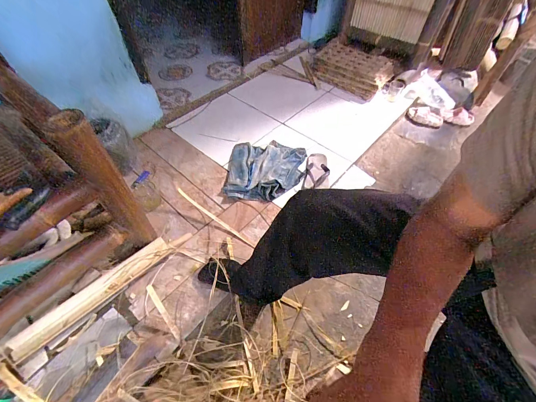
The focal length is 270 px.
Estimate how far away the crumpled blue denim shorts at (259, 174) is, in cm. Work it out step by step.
Edges: (226, 174), (304, 173)
True span ≈ 32.1 cm
Apparent span = √((304 - 226)² + (174 - 173)²) = 78 px
Depth = focal length × true span / apparent span = 270 × 32.1 / 78 = 111.1 cm
